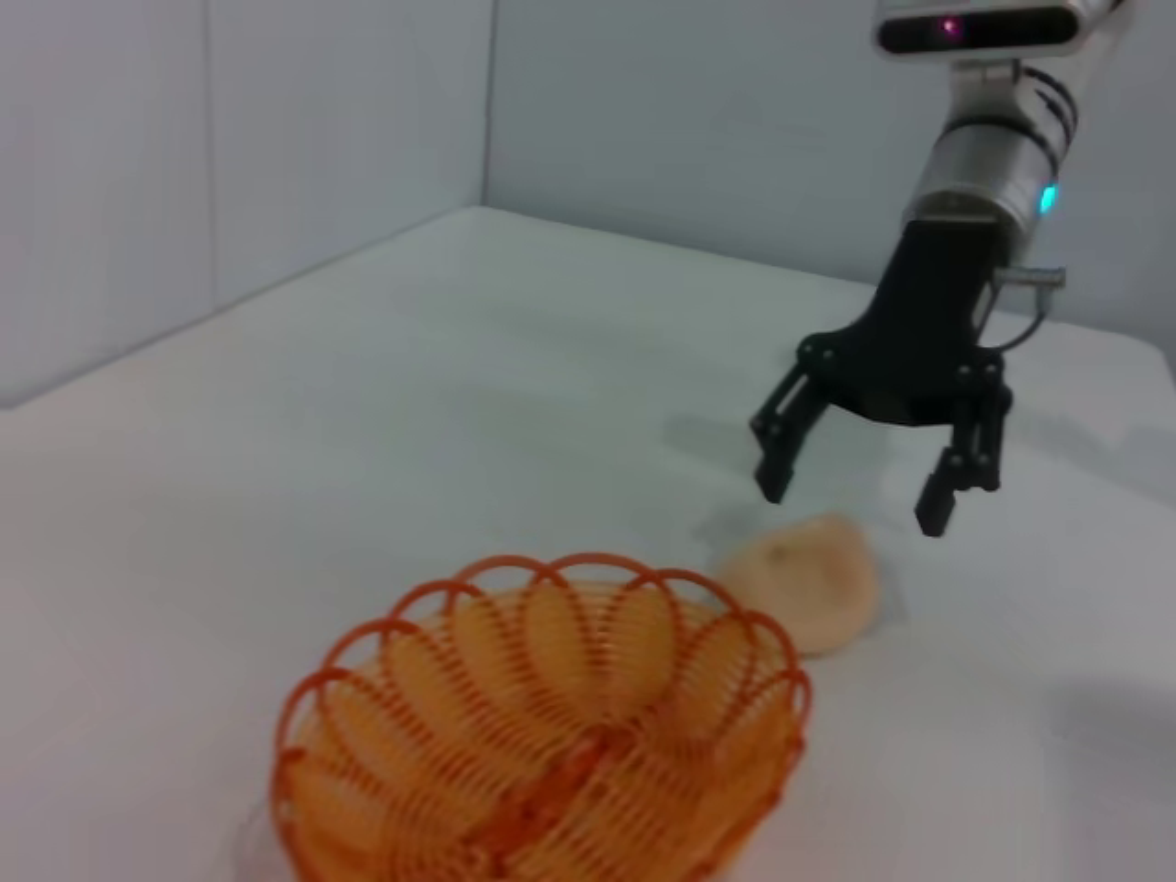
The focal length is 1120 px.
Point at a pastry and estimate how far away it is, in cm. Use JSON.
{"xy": [807, 579], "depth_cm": 44.1}
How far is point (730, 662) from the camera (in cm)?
40.4
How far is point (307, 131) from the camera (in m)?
0.723
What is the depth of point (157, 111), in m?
0.588
